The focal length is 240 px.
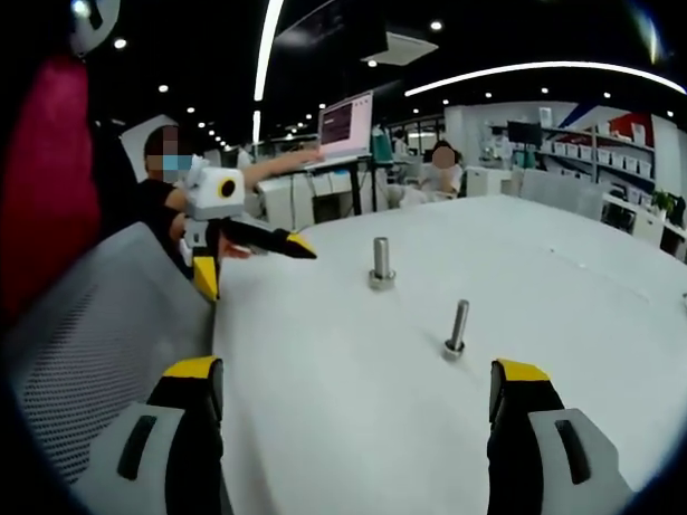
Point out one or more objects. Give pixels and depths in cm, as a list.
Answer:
- lit screen (345, 123): 82.1 cm

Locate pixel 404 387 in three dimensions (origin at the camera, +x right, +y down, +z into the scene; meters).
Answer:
(0.049, 0.105, 0.167)

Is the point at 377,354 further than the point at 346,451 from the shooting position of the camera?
Yes

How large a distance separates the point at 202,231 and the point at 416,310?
261mm

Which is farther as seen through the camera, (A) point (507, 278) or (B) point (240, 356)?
(A) point (507, 278)

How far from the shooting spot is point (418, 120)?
4629 mm

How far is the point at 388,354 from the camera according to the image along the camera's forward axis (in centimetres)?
20.4

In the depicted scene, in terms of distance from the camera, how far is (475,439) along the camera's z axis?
0.108m

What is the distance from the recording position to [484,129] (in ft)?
12.752

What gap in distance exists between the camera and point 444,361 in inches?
7.26

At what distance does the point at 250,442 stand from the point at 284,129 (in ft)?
18.993

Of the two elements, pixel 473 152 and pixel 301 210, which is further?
pixel 473 152

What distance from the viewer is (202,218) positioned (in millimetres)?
244

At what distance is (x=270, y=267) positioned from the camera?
16.18 inches

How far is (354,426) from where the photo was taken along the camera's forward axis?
139mm

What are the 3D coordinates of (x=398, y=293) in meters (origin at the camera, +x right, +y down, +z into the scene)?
(0.070, 0.046, 0.297)

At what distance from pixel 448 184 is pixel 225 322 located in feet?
7.773

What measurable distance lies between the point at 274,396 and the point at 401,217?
56.7cm
